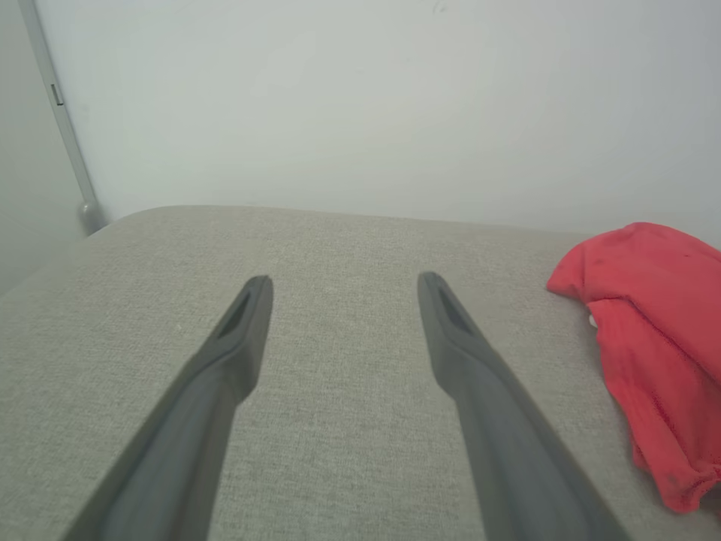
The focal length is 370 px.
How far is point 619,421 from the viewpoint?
0.750 feet

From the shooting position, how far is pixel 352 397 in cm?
23.6

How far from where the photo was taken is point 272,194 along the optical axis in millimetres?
699

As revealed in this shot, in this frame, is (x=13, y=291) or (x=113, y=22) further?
(x=113, y=22)

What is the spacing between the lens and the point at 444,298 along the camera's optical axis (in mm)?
91

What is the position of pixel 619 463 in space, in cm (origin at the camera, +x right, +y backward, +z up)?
(14.9, -20.8, -11.1)

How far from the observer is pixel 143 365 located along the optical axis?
0.819 feet

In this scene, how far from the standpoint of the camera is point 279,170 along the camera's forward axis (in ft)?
2.200

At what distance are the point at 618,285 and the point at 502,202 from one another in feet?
1.349

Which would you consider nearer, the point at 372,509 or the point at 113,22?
the point at 372,509

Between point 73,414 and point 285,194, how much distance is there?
53.2 centimetres

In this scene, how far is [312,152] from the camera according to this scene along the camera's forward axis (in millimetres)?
647

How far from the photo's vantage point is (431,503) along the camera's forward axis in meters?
0.190

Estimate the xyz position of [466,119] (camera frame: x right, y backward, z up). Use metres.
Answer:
(0.173, -0.593, 0.248)

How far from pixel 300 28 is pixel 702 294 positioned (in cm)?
59.0

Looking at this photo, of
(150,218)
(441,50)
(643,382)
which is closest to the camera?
(643,382)

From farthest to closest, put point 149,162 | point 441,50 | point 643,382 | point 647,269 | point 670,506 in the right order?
point 149,162 > point 441,50 > point 647,269 > point 643,382 > point 670,506

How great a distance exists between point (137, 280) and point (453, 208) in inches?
20.63

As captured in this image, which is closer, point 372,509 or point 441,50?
point 372,509

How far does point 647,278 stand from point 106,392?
0.390 m

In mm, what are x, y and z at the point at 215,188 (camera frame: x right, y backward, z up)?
(-280, -704, 158)

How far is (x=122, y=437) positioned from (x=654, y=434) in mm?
306

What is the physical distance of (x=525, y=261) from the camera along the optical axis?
38.6cm
